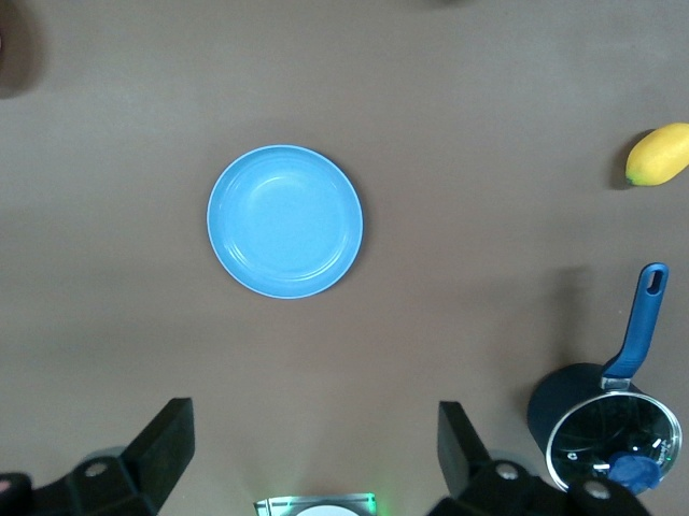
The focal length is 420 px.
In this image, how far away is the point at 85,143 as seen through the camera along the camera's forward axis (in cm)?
53.5

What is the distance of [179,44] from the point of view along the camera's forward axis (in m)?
0.501

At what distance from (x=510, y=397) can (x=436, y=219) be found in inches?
11.68

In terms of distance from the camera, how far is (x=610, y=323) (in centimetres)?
58.6

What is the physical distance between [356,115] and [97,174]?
35.0 centimetres

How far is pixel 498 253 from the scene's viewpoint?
56.2 centimetres

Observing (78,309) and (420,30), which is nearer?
(420,30)

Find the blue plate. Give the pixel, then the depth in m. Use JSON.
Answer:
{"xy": [285, 220], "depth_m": 0.550}

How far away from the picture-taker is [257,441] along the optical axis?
0.652m

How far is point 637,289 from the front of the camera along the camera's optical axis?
0.480 m

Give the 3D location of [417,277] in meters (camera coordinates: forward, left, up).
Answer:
(0.574, -0.096, -0.025)

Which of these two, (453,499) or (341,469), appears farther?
(341,469)

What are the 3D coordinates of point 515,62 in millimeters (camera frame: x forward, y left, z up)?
(499, -203, 238)

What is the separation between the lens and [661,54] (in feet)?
1.617

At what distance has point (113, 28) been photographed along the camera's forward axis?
49.8cm

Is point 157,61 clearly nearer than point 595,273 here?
Yes

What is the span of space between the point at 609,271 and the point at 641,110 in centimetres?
20.9

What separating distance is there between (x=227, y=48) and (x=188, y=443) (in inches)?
19.17
